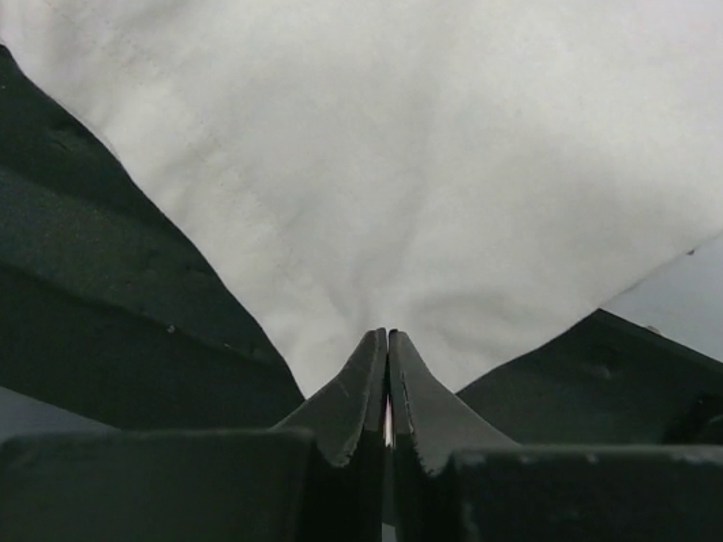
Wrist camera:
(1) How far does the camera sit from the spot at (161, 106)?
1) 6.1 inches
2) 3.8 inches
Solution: 1
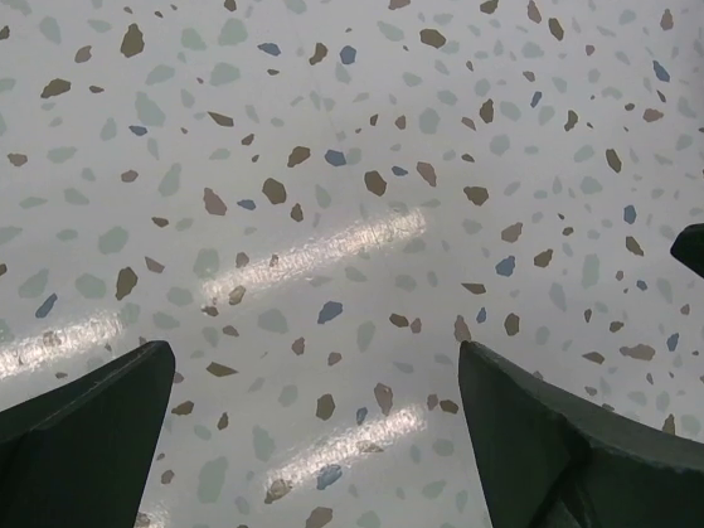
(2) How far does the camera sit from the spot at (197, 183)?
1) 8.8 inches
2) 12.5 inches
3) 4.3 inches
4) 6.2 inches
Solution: 2
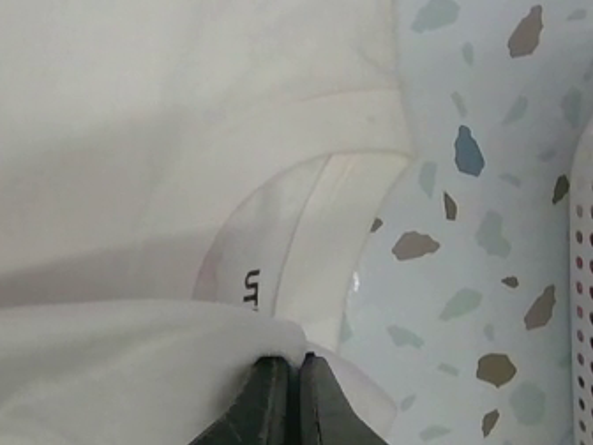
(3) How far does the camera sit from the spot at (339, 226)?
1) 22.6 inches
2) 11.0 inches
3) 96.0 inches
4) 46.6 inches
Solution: 2
